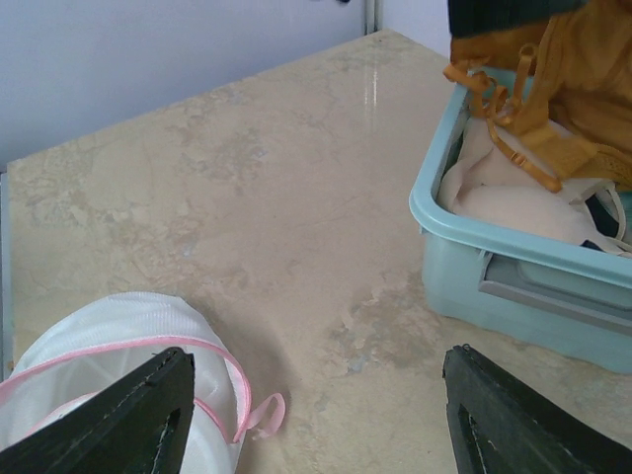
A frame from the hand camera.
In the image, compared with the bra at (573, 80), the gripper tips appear lower.
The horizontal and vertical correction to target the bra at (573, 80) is 20.8 cm right and 4.8 cm up.
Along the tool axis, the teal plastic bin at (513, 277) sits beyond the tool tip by 12.9 cm.
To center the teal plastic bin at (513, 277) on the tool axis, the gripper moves 11.8 cm right and 5.4 cm down.
